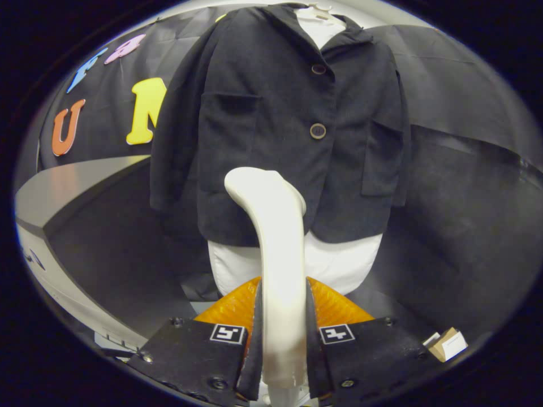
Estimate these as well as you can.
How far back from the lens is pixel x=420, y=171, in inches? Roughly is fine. 16 in.
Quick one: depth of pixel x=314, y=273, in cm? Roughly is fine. 29 cm.
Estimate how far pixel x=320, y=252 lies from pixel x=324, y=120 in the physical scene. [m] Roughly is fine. 0.24 m.
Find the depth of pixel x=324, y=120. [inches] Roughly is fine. 9 in.
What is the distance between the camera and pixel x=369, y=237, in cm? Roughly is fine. 30 cm.
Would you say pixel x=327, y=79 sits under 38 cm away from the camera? Yep.
